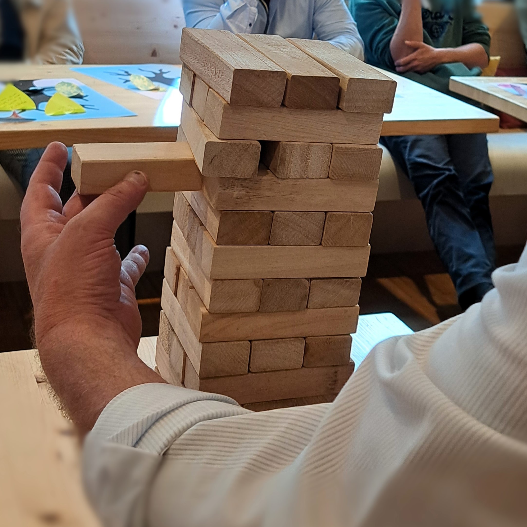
how long is the yellow paper triangle at pixel [62, 106]
=> approx. 0.10 metres
